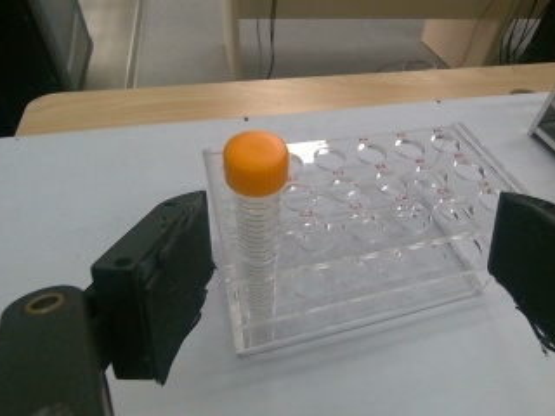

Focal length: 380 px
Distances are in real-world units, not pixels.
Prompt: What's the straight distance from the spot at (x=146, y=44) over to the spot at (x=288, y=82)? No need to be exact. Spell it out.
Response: one thousand eight hundred ninety-two millimetres

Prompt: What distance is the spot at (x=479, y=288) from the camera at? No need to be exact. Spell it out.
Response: two hundred twenty-two millimetres

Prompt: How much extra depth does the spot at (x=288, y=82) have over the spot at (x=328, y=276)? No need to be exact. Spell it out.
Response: two hundred fifty-one millimetres

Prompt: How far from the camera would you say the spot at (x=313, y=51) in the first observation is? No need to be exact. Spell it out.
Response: two thousand three millimetres

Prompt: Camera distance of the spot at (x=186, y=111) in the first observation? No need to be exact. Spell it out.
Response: three hundred eighty-five millimetres

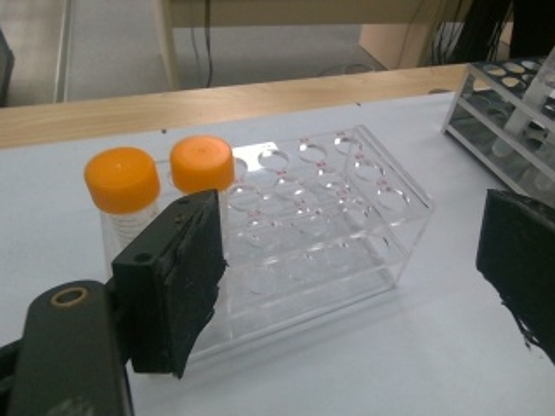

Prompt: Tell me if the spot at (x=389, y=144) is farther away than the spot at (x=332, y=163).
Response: yes

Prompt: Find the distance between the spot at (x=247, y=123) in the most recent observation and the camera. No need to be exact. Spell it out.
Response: three hundred fifty-eight millimetres

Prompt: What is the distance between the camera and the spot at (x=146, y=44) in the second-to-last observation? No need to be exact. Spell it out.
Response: two thousand forty millimetres

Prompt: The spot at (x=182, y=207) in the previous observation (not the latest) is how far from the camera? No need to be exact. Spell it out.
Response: ninety millimetres

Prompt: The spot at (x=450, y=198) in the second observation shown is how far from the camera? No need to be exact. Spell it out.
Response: three hundred two millimetres

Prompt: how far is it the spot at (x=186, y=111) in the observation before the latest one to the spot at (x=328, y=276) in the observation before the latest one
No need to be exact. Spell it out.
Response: two hundred sixty-six millimetres

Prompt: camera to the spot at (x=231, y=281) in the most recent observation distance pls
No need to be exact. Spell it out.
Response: one hundred eighty-six millimetres

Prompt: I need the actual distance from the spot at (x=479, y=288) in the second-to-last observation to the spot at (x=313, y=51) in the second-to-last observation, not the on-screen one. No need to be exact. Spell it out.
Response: one thousand nine hundred ninety-two millimetres

